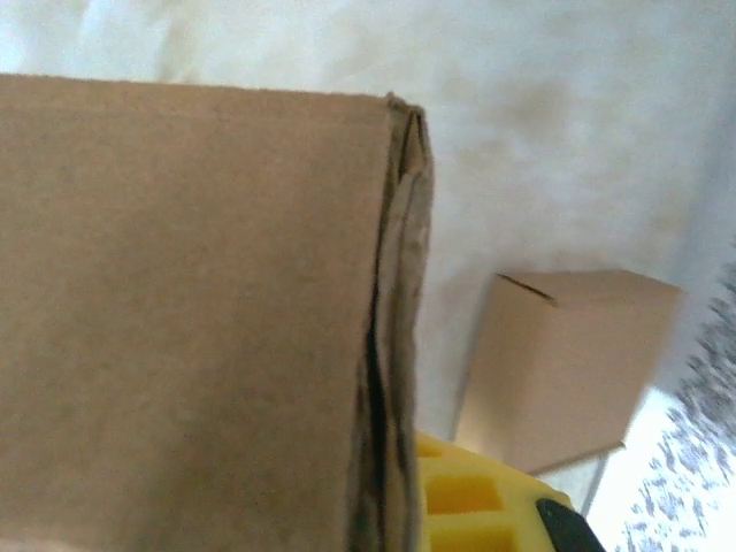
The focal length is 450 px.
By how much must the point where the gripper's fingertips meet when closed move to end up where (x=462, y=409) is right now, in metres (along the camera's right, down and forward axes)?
(0.073, 0.065, 0.258)

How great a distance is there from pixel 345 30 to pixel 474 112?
92mm

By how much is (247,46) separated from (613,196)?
29.2cm

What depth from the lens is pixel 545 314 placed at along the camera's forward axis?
287 millimetres

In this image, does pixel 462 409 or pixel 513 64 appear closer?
pixel 513 64

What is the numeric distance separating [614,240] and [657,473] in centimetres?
26.8

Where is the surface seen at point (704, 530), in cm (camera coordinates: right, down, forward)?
(32.2, 24.0, 43.0)

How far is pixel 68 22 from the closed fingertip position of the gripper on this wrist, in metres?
0.20

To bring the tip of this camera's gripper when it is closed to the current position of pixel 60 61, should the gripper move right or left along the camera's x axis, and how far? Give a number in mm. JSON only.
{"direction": "left", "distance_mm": 123}

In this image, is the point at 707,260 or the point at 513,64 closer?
the point at 513,64

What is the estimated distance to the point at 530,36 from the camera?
0.887ft

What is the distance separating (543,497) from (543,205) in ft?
0.95

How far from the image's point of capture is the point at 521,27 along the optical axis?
0.27m

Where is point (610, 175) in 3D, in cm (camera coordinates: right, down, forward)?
(18.5, -8.1, 34.3)

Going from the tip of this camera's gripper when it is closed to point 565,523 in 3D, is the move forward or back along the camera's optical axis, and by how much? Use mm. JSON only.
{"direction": "back", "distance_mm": 35}

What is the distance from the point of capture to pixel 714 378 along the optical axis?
0.42m

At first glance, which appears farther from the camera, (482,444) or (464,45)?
(482,444)

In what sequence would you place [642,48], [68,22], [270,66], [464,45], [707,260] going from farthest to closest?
[707,260] > [642,48] > [464,45] > [270,66] > [68,22]

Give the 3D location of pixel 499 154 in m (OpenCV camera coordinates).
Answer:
(0.085, -0.081, 0.291)

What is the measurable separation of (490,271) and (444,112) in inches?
4.63

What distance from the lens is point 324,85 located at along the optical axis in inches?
8.98

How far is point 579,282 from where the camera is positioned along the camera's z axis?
33.1 centimetres

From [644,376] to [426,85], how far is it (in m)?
0.30

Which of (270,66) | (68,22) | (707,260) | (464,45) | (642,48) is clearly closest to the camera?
(68,22)

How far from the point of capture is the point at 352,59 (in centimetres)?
22.9

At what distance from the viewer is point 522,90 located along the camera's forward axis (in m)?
0.28

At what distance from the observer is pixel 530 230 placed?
1.071ft
